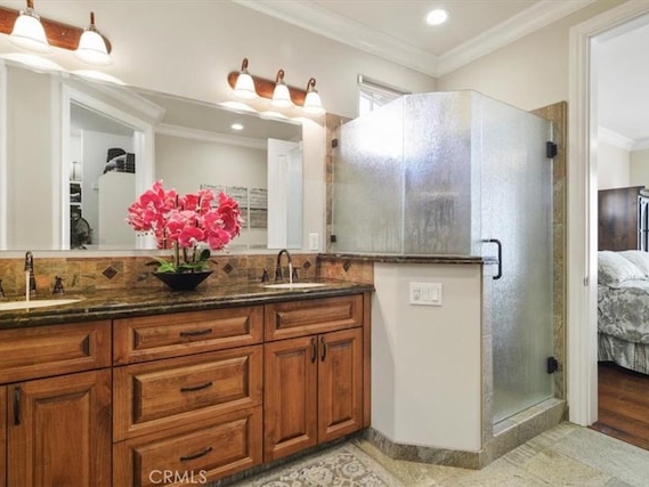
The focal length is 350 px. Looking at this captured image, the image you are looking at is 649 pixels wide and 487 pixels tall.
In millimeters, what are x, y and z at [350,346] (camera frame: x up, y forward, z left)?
(-588, 2024, -152)

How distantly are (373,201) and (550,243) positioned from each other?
1.25 m

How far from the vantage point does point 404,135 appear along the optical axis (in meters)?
2.15

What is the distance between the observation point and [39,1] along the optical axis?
1814mm

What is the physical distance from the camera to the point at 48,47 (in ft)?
5.86

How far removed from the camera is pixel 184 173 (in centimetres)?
217

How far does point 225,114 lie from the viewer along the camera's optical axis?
2300mm

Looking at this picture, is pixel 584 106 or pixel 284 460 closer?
pixel 284 460

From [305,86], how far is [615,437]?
3047mm

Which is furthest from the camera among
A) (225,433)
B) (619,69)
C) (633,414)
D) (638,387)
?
(619,69)

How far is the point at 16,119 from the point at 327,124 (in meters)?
1.80

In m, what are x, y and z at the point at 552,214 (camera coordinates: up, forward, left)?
(0.19, 2.37, -1.56)

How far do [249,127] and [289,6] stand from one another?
0.89 metres

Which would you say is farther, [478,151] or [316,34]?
[316,34]

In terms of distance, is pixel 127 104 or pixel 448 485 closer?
pixel 448 485

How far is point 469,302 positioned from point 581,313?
988mm

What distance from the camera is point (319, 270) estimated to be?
2.62 meters

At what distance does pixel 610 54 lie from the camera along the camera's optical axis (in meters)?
3.09

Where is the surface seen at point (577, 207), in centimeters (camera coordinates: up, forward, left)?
(24, 225, -164)

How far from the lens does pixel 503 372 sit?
2.08 meters

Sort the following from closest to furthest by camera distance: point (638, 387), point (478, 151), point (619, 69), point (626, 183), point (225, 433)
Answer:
point (225, 433) < point (478, 151) < point (638, 387) < point (619, 69) < point (626, 183)

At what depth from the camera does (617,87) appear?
376 centimetres

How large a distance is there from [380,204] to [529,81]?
58.9 inches
